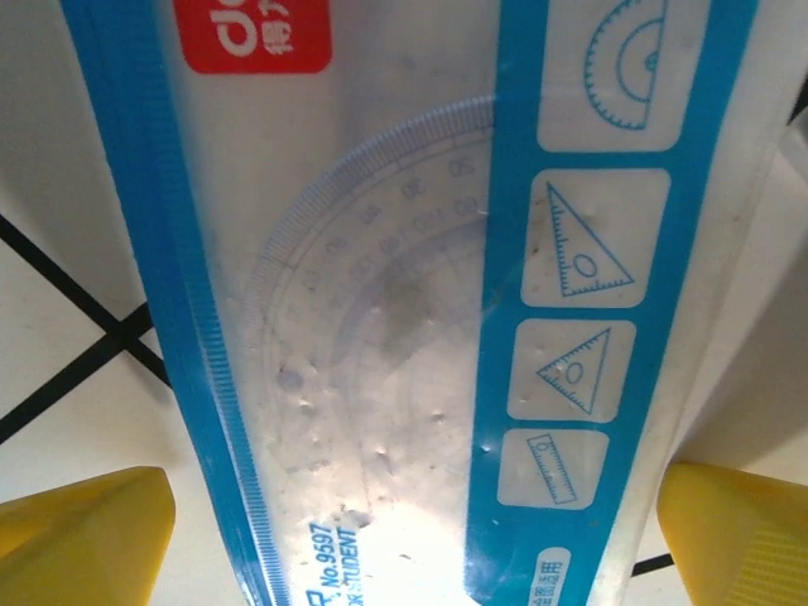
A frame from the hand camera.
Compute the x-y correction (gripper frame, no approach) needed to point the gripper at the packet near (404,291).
left by 2 millimeters, then up by 43 millimeters
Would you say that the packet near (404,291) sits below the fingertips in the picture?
no
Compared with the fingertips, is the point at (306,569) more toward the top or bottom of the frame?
bottom
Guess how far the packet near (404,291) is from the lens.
about 70 millimeters
